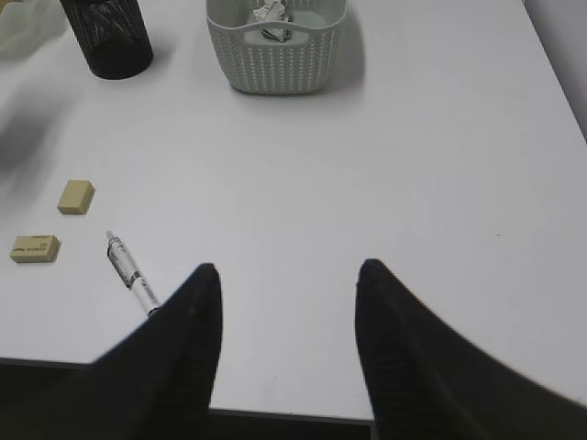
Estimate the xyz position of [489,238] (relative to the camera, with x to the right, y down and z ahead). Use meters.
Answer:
(0.170, 0.031, 0.398)

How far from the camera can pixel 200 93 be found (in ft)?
1.71

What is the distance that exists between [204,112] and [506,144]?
1.058 feet

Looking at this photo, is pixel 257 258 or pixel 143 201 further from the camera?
pixel 143 201

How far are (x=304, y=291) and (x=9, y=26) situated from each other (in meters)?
0.54

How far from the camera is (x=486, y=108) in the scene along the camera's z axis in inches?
19.63

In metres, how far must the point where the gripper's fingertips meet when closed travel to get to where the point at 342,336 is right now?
0.24

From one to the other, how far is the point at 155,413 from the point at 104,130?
0.47m

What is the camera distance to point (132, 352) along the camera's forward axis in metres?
0.08

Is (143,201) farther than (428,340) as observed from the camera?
Yes

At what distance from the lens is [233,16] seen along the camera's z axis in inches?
22.34

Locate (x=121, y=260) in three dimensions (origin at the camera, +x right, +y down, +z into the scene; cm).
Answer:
(-14.6, 4.8, 37.9)

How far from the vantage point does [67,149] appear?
46.9cm

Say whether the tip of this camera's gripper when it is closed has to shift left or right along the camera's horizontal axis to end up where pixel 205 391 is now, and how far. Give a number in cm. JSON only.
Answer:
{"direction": "left", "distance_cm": 1.9}

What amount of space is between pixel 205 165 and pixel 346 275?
183 mm

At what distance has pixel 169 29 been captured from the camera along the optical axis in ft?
1.97

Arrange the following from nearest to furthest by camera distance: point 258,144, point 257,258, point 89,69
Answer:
point 257,258 → point 258,144 → point 89,69

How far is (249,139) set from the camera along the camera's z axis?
47.4 centimetres

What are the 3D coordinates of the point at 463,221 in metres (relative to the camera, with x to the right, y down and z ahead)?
(0.152, 0.016, 0.409)

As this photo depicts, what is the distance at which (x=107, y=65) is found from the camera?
527 millimetres

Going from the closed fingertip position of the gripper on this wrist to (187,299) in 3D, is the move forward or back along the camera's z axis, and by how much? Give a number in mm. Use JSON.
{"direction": "back", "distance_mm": 25}

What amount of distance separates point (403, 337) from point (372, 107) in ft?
1.46

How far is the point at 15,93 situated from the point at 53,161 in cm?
13.4

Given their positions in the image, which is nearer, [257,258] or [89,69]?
[257,258]

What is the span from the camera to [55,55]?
56.7 cm

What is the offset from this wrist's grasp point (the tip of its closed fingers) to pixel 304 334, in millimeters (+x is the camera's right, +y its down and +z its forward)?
(8, 75, 226)

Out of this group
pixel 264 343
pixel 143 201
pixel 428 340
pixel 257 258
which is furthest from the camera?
pixel 143 201
